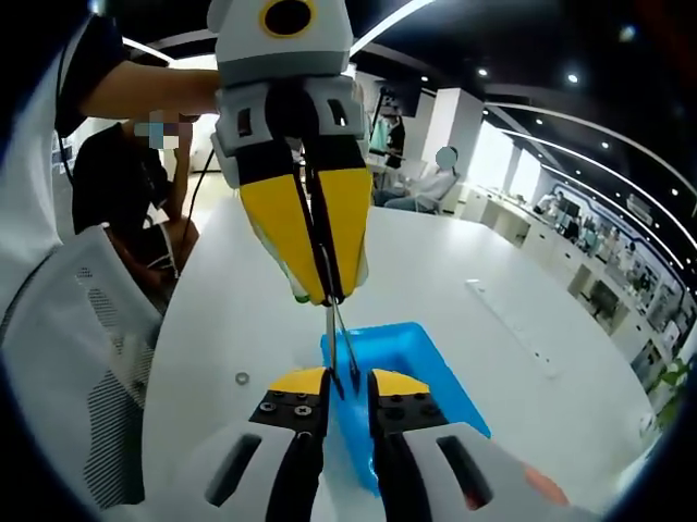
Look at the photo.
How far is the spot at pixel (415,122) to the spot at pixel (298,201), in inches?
About 180.2 inches, straight-line.
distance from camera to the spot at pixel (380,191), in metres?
Around 2.296 metres.
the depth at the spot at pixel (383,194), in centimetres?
Roughly 225.3 centimetres.
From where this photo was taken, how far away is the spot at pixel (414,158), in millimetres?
Estimated at 3924 millimetres.
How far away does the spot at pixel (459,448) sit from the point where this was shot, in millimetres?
44 millimetres or so.
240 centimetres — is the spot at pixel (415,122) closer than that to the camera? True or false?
False.
